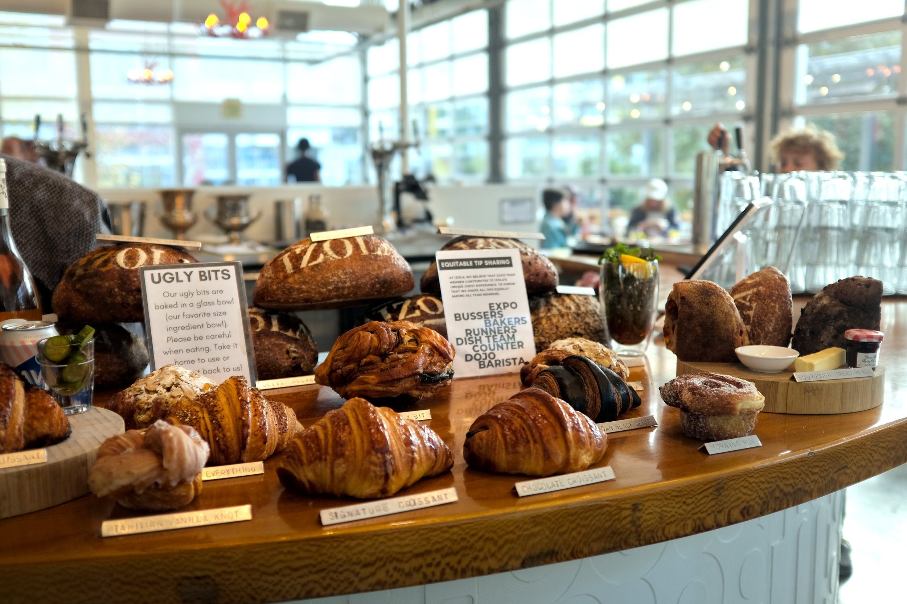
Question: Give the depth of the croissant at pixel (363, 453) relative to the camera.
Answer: 1.009 m

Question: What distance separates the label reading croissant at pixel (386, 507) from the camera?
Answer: 0.991 m

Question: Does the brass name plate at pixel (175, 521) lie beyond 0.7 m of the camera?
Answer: yes

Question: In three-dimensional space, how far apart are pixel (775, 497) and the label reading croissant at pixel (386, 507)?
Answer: 0.388 m

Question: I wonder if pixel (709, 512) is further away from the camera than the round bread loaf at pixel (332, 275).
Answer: no

